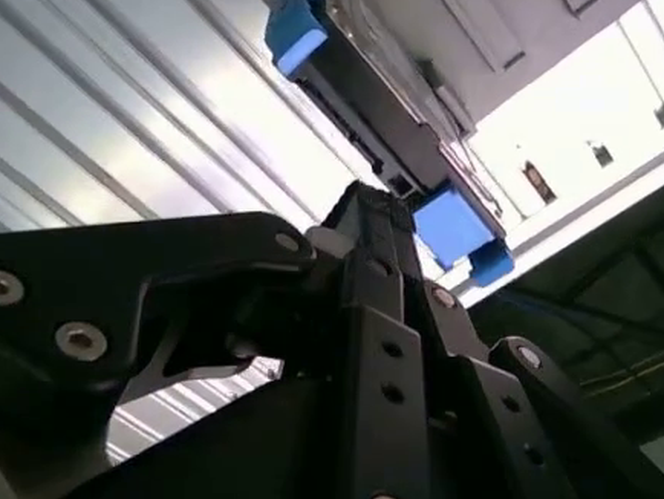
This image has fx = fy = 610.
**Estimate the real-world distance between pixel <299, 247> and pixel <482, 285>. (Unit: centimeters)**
~12.0 cm

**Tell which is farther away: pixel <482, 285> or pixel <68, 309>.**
pixel <482, 285>

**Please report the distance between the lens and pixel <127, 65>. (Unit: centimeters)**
~33.5 cm

